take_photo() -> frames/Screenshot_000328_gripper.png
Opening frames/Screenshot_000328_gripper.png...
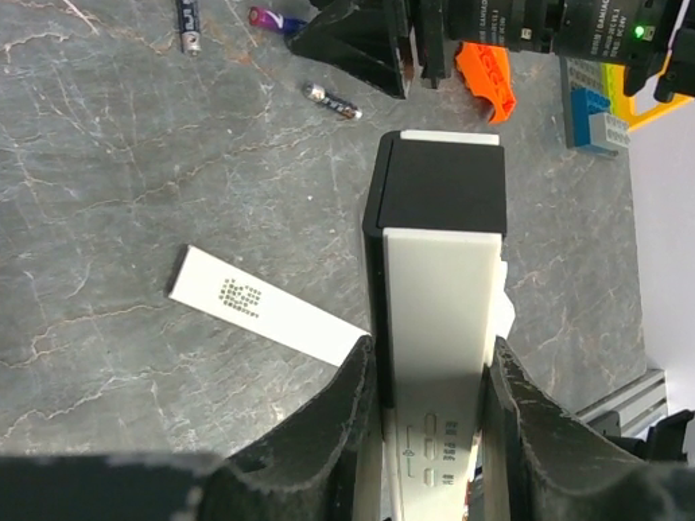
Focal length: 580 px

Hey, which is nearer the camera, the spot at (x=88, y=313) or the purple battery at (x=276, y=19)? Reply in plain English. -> The spot at (x=88, y=313), by the look of it.
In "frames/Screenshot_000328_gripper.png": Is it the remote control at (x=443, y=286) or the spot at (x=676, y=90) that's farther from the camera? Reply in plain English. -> The spot at (x=676, y=90) lies farther out.
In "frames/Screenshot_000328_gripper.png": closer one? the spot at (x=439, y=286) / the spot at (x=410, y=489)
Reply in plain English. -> The spot at (x=439, y=286), it seems.
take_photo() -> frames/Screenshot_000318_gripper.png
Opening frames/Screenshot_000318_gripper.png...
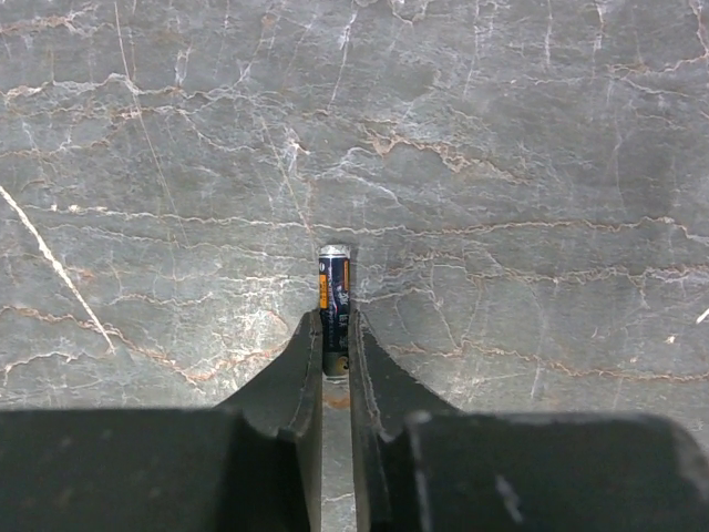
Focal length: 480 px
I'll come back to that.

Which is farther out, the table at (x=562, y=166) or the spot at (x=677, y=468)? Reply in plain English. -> It would be the table at (x=562, y=166).
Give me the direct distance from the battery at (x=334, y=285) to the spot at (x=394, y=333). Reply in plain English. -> Around 26 mm, point to point.
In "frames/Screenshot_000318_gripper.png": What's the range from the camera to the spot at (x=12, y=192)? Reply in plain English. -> 159 mm from the camera.
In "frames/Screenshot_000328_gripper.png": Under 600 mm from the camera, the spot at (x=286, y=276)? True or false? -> True
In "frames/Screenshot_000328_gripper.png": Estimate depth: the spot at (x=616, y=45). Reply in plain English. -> Somewhere near 266 mm.
